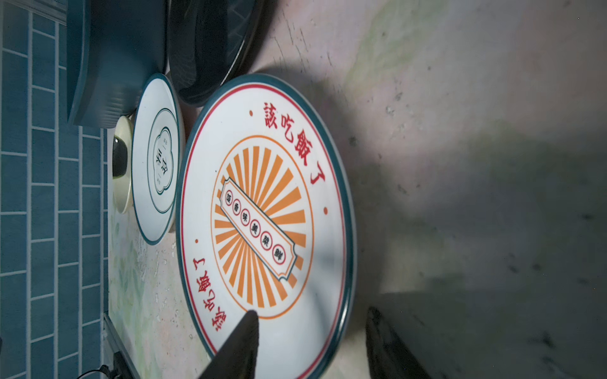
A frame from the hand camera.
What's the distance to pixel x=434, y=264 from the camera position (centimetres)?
Looks like 8.1 cm.
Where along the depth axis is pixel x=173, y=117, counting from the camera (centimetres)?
About 24.2 cm from the camera.
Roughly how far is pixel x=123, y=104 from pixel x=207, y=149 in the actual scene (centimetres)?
Around 25.3 cm.
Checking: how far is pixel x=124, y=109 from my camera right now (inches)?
About 13.1 in from the camera.
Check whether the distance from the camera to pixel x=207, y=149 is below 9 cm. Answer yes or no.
No.
